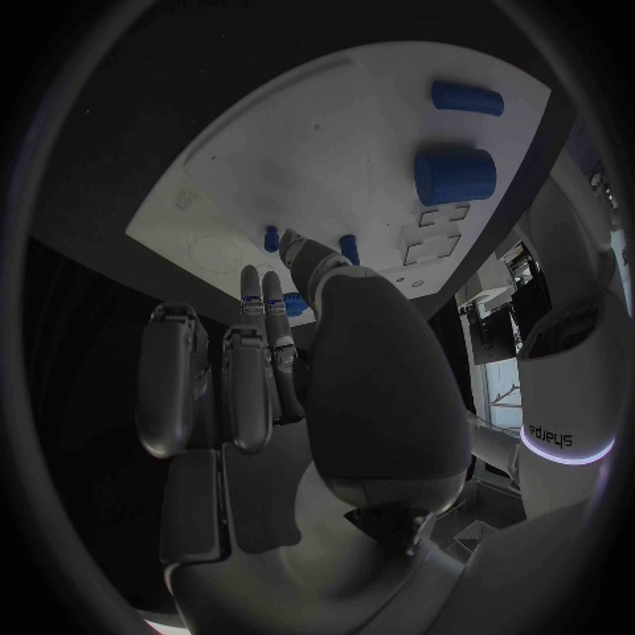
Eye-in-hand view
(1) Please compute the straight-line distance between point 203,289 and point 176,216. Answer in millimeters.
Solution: about 134 mm
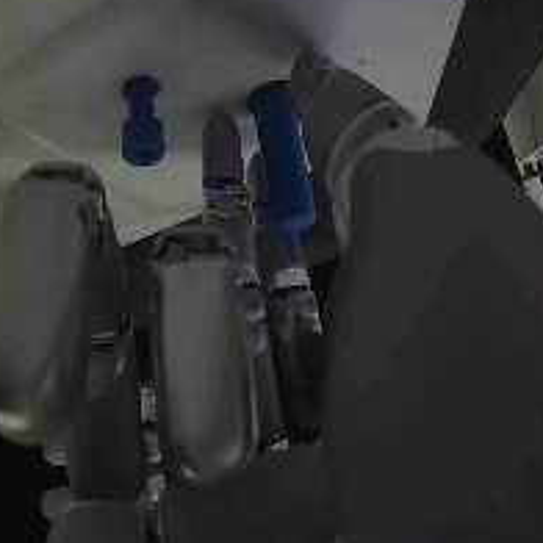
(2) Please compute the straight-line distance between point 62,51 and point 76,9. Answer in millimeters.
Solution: about 11 mm
